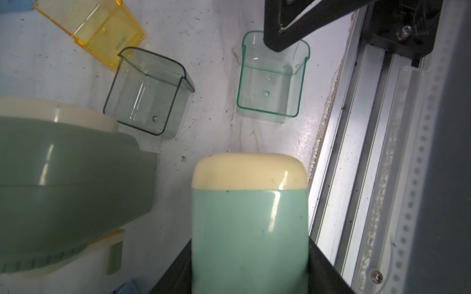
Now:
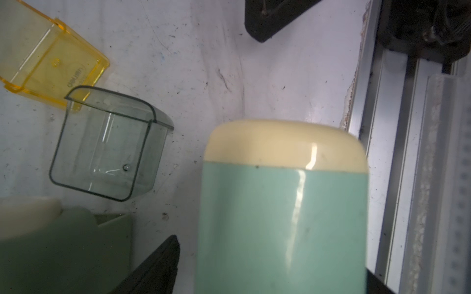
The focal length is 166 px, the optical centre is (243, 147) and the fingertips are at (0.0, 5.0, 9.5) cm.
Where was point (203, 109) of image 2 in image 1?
[218, 78]
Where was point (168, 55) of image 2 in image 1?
[193, 33]
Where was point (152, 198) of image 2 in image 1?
[174, 144]
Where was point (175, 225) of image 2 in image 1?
[191, 166]
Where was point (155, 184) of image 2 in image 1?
[177, 134]
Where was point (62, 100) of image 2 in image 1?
[110, 60]
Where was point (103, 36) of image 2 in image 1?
[141, 13]
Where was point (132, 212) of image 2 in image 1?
[157, 153]
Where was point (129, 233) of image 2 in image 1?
[156, 167]
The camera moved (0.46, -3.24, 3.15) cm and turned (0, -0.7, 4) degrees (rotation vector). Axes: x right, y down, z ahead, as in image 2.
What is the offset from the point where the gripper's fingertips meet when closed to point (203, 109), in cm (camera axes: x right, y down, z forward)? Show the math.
In image 1: (218, 78)
Lens distortion: small, but non-square pixels can throw off triangulation
Depth: about 12.5 cm
Right of the camera: about -3.0 cm
Down from the camera: about -2.7 cm
From the fingertips = (right, down, depth) - fingertips = (-3.0, -2.7, 12.5) - (0.0, 5.0, 9.5) = (-3.0, -7.7, 3.0) cm
Would closing now pinch that exact spot? no
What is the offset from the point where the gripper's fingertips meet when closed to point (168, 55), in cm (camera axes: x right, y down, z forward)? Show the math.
In image 1: (193, 33)
Lens distortion: small
With the camera's turn undone = (193, 33) rotated by (0, 0.7, -4) degrees = (187, 37)
Disparity in x = 187 - 168 = 19 px
Pixels from centre = 187 - 243 = -56 px
Depth = (focal length * move right - pixels from centre * move ahead) / disparity = (166 * 0.46 - (-56) * 3.15) / 19 = (76.36 - (-176.4)) / 19 = 252.76 / 19 = 13.3 cm
Right of the camera: about -6.0 cm
Down from the camera: about -7.0 cm
From the fingertips = (right, down, depth) - fingertips = (-6.0, -7.0, 13.3) - (0.0, 5.0, 9.5) = (-6.0, -12.0, 3.8) cm
Would closing now pinch that exact spot? no
